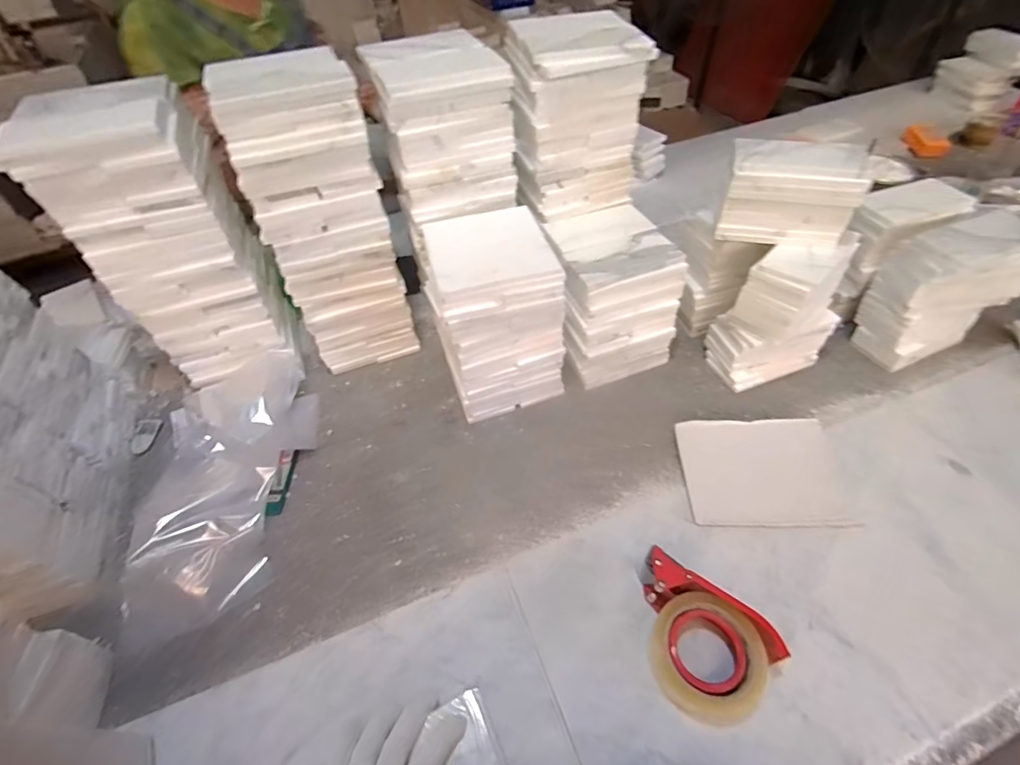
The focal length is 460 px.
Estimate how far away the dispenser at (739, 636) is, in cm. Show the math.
Edge pixels: (644, 560), (790, 656)
Real size ≈ 17.2 cm
Size in the image = √((790 − 644)² + (656 − 560)²) = 175 px
Distance = focal length × real size / size in the image = 460 × 17.2 / 175 = 45.2 cm
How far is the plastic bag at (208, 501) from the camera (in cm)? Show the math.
Edge pixels: (275, 350), (159, 642)
Real size ≈ 41.1 cm
Size in the image = √((275 − 159)² + (642 − 350)²) = 314 px
Distance = focal length × real size / size in the image = 460 × 41.1 / 314 = 60.2 cm
